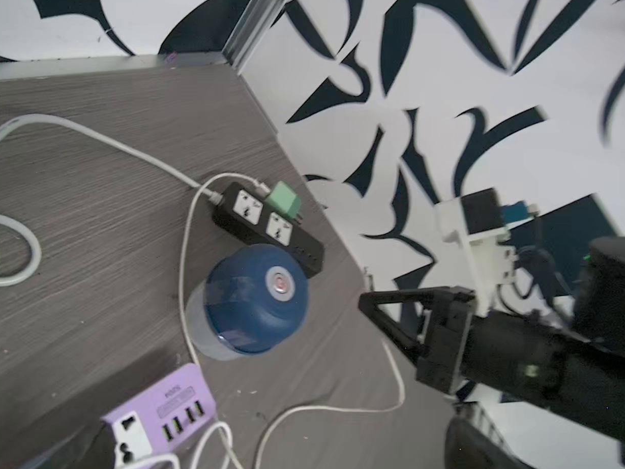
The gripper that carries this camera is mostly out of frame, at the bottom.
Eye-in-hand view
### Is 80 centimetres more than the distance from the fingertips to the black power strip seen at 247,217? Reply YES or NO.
YES

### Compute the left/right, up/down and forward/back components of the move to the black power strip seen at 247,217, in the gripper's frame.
3.0 centimetres left / 7.2 centimetres down / 33.1 centimetres forward

